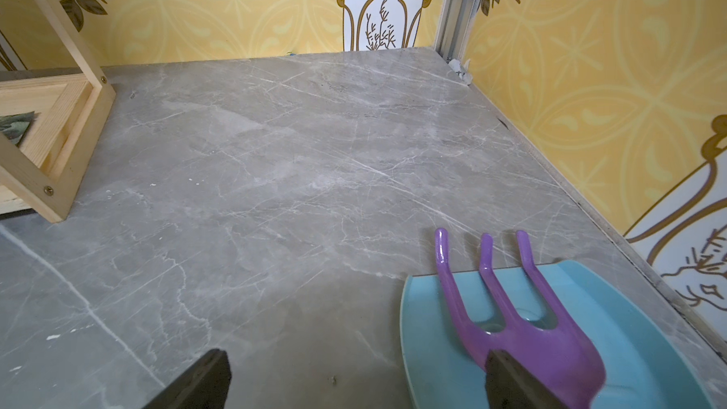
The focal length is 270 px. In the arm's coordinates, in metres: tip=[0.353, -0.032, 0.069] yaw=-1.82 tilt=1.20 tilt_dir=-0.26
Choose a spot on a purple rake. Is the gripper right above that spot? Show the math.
Purple rake: at (524, 334)
Going straight down, the gripper lands at: (348, 401)
Offset right in the picture ≈ 0.095 m
Offset up in the picture ≈ 0.027 m
Picture right, in the arm's axes = (cos(yaw), sin(yaw)) = (cos(-1.82), sin(-1.82)) = (-0.247, -0.969)
Picture up, in the arm's axes = (-sin(yaw), cos(yaw)) = (0.969, -0.247)
Move = offset right · picture right + offset up · picture up = 0.095 · (-0.247, -0.969) + 0.027 · (0.969, -0.247) = (0.003, -0.099) m
Goal = tip + move = (0.353, -0.032) + (0.003, -0.099) = (0.356, -0.131) m
Distance to move = √(0.003² + (-0.099)²) = 0.099 m
Lined up (within 0.02 m)? 0.099 ≥ 0.02, so no
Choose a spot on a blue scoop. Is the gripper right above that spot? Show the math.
Blue scoop: at (629, 342)
Going straight down, the gripper lands at: (348, 401)
Offset right in the picture ≈ 0.160 m
Offset up in the picture ≈ 0.026 m
Picture right, in the arm's axes = (cos(yaw), sin(yaw)) = (cos(-1.82), sin(-1.82)) = (-0.247, -0.969)
Picture up, in the arm's axes = (-sin(yaw), cos(yaw)) = (0.969, -0.247)
Move = offset right · picture right + offset up · picture up = 0.160 · (-0.247, -0.969) + 0.026 · (0.969, -0.247) = (-0.014, -0.161) m
Goal = tip + move = (0.353, -0.032) + (-0.014, -0.161) = (0.339, -0.193) m
Distance to move = √((-0.014)² + (-0.161)²) = 0.162 m
Lined up (within 0.02 m)? 0.162 ≥ 0.02, so no
